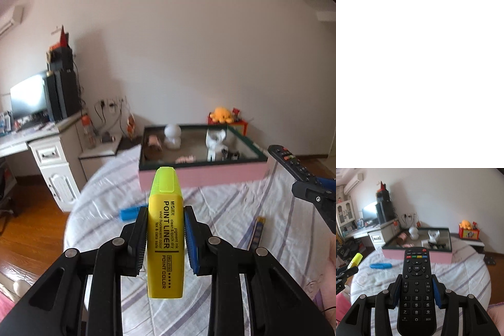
- the spot at x=382, y=229 vs the black remote control at x=416, y=288, which is further away
- the spot at x=382, y=229
- the orange plush at x=466, y=224 vs the blue highlighter at x=381, y=266, which is further away
- the orange plush
- the spot at x=395, y=192 vs the pink box at x=441, y=256, which is further away
- the spot at x=395, y=192
- the spot at x=426, y=256 vs the spot at x=426, y=225, which is further away
- the spot at x=426, y=225
- the spot at x=477, y=283 vs the spot at x=429, y=252, which is further away
- the spot at x=429, y=252
- For this image, determine the depth of the spot at x=472, y=286. A rough figure will do. Spell it out.
- one hundred seventy millimetres
- Based on this photo, what's the distance between the blue highlighter at x=381, y=266 and the pink box at x=441, y=256? A rough figure will do. Spell it out.
- two hundred twenty-two millimetres
- Straight-line distance, the black remote control at x=416, y=288 to the orange plush at x=466, y=224? A rough figure will do. Spell it out.
- one thousand two hundred fourteen millimetres
